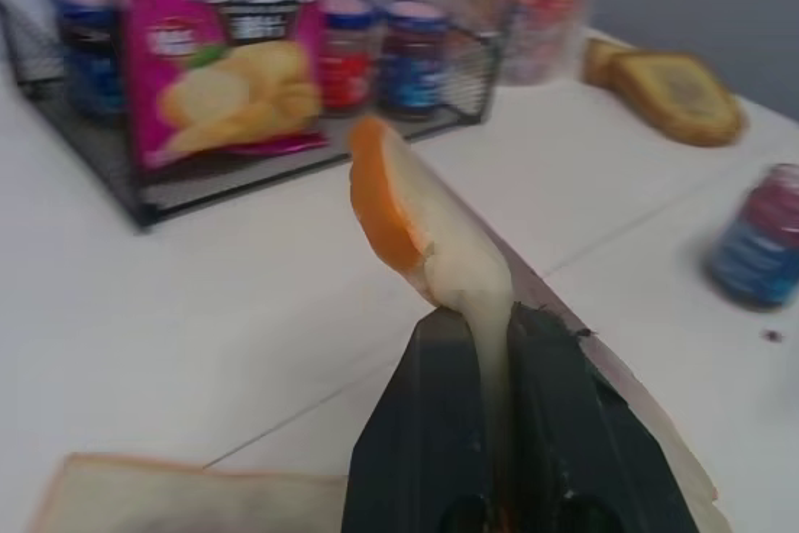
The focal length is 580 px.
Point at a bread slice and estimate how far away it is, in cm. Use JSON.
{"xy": [673, 91], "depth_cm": 58.7}
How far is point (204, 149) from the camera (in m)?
0.342
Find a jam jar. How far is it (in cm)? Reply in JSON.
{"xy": [416, 23], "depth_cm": 43.5}
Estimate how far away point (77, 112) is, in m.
0.375
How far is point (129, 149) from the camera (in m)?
0.300
